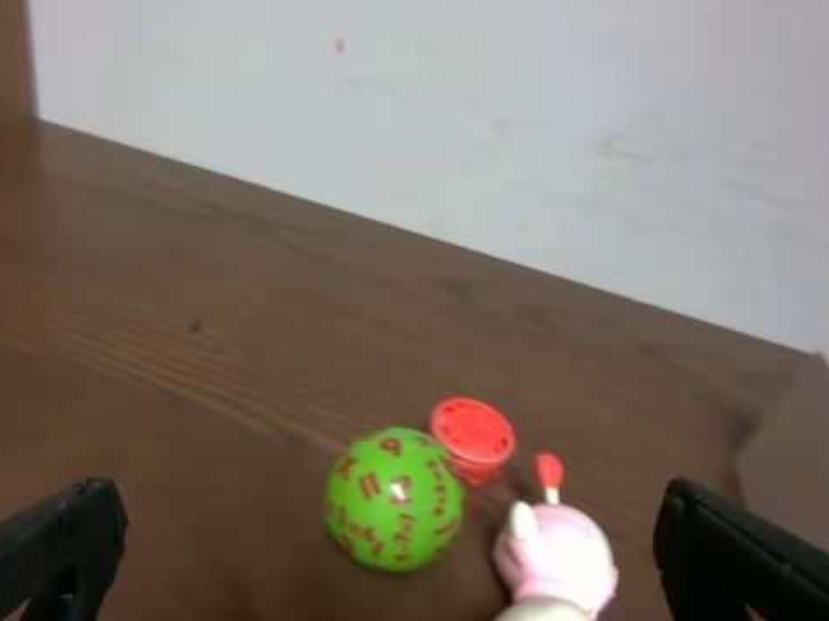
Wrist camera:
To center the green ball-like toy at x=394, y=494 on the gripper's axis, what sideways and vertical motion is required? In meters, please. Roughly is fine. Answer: 0.01 meters right and 0.10 meters down.
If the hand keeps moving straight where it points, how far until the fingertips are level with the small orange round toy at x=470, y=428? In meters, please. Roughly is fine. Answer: 0.20 meters.
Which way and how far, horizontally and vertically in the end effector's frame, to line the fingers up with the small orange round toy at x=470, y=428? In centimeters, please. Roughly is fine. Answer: 6 centimeters right and 14 centimeters down.
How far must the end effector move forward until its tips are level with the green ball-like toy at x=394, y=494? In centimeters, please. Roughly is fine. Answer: 11 centimeters.
